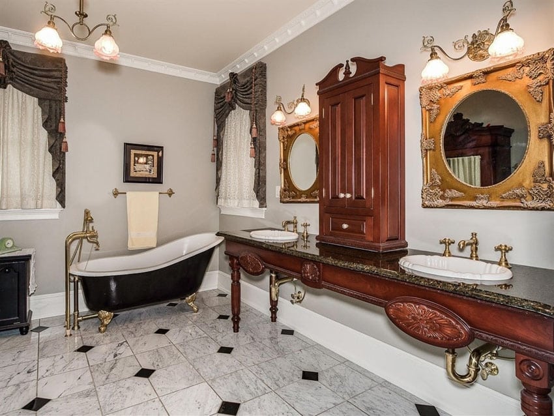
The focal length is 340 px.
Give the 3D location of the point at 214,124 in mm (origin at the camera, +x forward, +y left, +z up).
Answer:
(4301, 799, 1055)

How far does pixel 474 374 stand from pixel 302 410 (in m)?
0.95

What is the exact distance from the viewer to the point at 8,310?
285 centimetres

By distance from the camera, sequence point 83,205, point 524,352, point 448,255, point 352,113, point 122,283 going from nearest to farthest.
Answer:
point 524,352 < point 448,255 < point 352,113 < point 122,283 < point 83,205

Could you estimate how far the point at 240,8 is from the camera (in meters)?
2.72

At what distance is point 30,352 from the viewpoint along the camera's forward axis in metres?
2.57

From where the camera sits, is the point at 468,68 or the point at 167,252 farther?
the point at 167,252

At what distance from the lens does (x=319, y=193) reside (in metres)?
2.39

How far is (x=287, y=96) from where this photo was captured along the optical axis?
10.3ft

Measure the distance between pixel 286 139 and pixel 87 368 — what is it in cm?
236

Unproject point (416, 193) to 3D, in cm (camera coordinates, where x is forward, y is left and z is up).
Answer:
(203, -84, 8)

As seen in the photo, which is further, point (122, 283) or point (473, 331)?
point (122, 283)

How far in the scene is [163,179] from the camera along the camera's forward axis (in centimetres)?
398

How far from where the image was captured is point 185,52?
3.59 meters

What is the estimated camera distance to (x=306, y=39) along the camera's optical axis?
9.57 feet

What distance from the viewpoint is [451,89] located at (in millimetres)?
1817

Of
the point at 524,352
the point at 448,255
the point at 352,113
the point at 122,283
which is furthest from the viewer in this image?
the point at 122,283

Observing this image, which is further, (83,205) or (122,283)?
(83,205)

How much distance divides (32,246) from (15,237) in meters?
0.17

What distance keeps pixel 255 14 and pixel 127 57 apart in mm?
1677

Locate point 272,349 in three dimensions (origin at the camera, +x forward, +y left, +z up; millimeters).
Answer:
(2627, 33, -1095)

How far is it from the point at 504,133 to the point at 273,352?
2068 mm

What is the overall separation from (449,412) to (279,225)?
191cm
